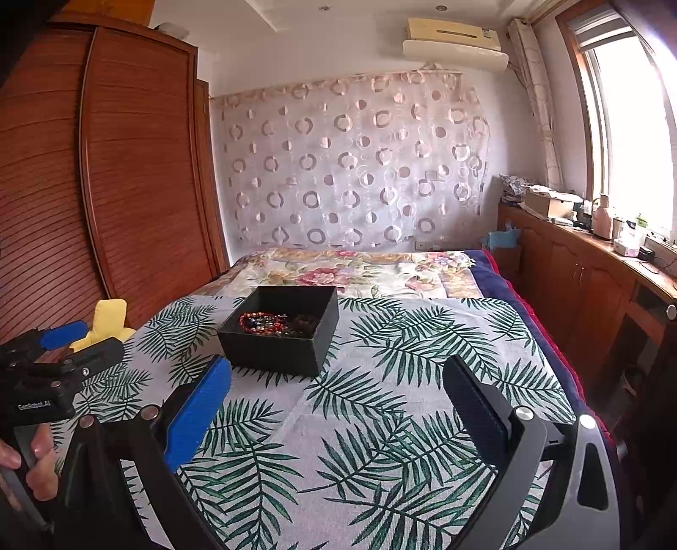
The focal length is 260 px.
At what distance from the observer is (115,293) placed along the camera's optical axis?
732 millimetres

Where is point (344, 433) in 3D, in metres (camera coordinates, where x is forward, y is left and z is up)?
(0.220, -0.007, -0.141)

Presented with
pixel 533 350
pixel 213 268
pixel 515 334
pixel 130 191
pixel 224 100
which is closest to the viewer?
pixel 533 350

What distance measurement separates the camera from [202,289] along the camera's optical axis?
44.81 inches

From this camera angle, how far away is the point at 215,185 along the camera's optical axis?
2120 millimetres

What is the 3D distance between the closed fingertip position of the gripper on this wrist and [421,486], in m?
0.148

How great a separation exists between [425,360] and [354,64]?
230.1 cm

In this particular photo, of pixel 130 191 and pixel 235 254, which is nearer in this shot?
pixel 130 191

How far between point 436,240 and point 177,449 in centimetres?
225.8

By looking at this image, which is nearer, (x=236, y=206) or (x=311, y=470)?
(x=311, y=470)

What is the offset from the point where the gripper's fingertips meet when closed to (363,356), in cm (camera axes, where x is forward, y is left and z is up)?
(19.2, -3.3, -5.4)

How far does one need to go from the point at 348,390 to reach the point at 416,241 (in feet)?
6.703

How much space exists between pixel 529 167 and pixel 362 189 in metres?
1.541

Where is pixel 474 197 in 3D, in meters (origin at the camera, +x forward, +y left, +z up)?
(1.858, -1.144, 0.734)

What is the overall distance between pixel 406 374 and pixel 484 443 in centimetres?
22.9

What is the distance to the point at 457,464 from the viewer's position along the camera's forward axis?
170 millimetres

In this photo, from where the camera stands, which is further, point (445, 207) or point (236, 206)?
point (236, 206)

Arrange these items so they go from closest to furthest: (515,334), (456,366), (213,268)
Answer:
(456,366) < (515,334) < (213,268)

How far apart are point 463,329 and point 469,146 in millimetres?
2002

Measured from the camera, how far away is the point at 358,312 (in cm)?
41.6

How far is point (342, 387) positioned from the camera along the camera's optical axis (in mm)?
277

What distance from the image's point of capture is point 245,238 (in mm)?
2351

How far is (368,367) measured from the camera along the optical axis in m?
0.302

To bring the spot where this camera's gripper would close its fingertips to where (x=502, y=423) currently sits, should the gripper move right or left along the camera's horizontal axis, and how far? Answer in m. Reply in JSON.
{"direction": "right", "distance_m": 0.048}

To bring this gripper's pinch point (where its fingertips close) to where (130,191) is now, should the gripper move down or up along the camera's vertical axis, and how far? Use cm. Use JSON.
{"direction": "up", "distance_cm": 42.4}

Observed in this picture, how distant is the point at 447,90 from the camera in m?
1.521

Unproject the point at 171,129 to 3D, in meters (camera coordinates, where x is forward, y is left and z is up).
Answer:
(0.926, 0.823, 0.779)
